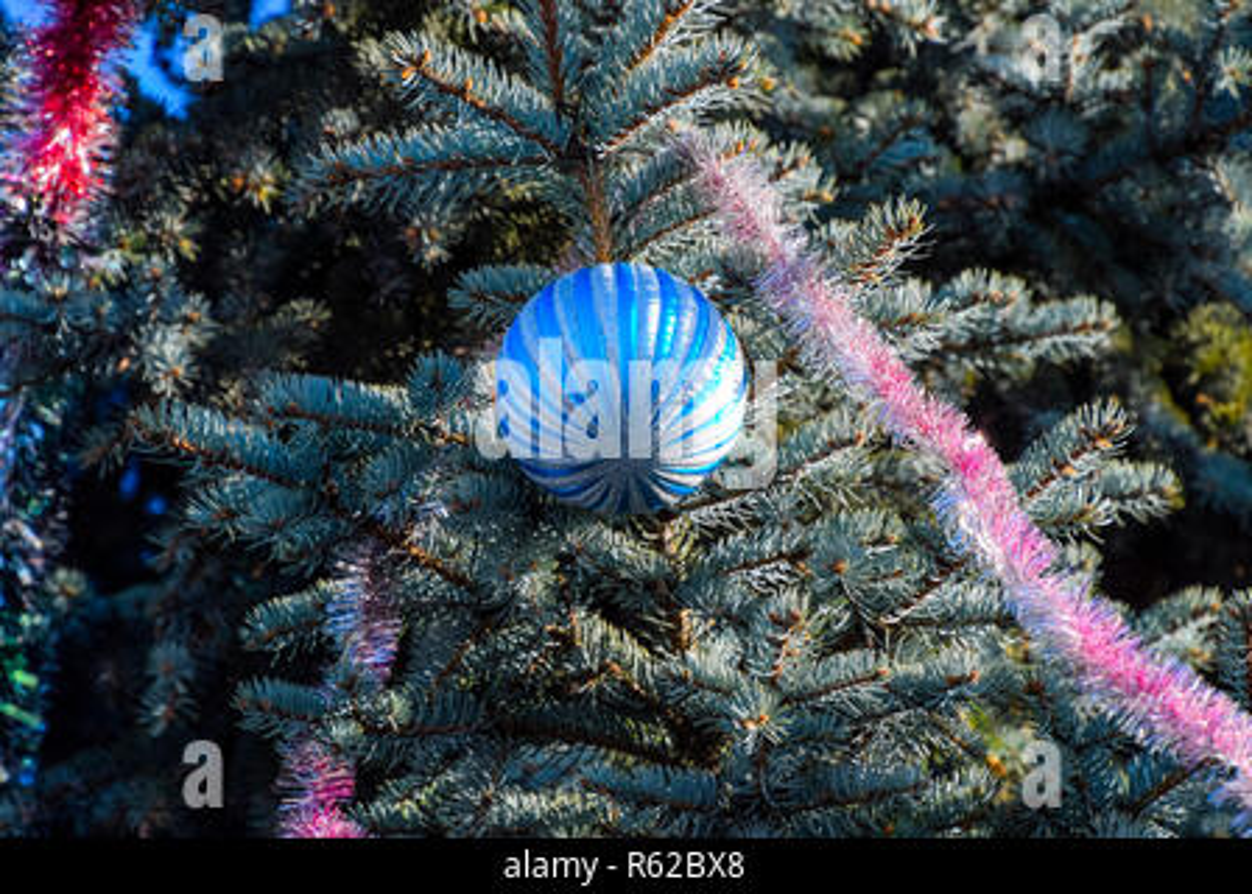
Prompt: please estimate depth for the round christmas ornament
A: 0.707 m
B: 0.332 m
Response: A

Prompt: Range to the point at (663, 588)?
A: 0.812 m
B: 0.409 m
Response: A

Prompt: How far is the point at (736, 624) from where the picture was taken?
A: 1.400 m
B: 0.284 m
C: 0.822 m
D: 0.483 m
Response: C

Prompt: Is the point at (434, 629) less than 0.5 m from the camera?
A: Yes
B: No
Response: B

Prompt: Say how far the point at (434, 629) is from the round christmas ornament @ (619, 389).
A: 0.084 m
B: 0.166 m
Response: B

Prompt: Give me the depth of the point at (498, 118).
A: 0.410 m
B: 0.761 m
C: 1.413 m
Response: B

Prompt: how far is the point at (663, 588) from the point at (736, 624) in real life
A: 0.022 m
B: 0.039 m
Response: B

